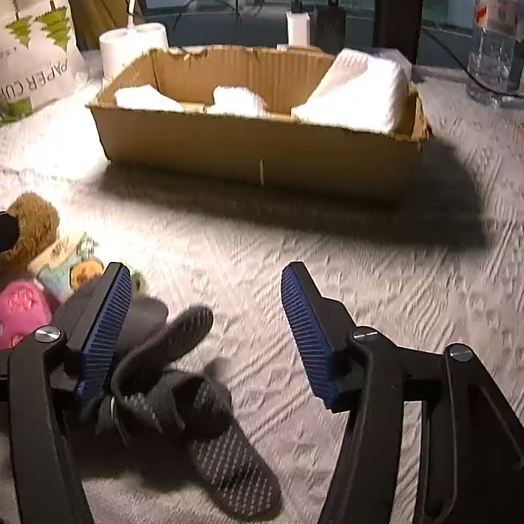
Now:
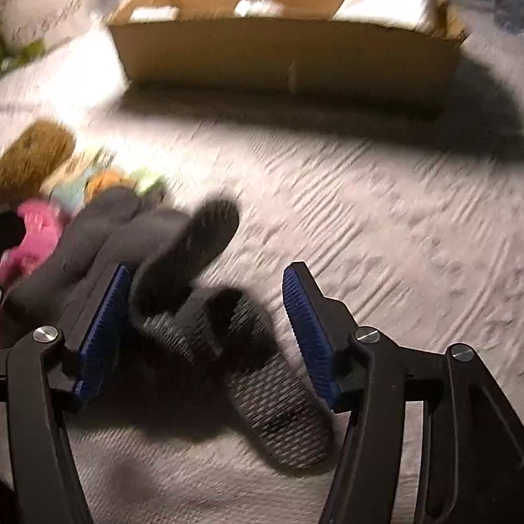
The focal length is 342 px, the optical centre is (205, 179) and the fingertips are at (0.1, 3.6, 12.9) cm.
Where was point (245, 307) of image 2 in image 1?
[206, 390]
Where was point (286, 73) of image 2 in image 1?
[256, 166]
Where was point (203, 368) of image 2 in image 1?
[169, 439]
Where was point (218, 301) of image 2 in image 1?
[183, 388]
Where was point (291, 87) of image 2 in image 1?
[261, 179]
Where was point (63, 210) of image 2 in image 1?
[50, 291]
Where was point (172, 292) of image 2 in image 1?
[146, 375]
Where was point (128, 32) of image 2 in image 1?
[110, 114]
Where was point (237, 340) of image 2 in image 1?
[198, 417]
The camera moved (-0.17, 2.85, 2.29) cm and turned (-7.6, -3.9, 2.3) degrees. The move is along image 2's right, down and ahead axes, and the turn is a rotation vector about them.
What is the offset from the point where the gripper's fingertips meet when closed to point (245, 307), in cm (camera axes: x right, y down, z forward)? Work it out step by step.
Match in image 1: (206, 390)
Lens distortion: too large to triangulate
Depth ~ 11.6 cm
Right of the camera ~ 1.4 cm
Down from the camera ~ 4.6 cm
From the fingertips = (right, down, depth) - fingertips = (1.4, 4.6, 11.6) - (0.1, 3.6, 12.9) = (1.3, 1.0, -1.3) cm
Is that point where the fingertips would close? yes
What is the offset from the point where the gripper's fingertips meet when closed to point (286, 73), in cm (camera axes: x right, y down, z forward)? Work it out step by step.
Match in image 1: (256, 166)
Lens distortion: too large to triangulate
Depth ~ 22.1 cm
Right of the camera ~ 5.5 cm
Down from the camera ~ -7.3 cm
From the fingertips = (right, down, depth) - fingertips = (5.5, -7.3, 22.1) - (0.1, 3.6, 12.9) = (5.4, -10.9, 9.2) cm
Is that point where the fingertips would close? no
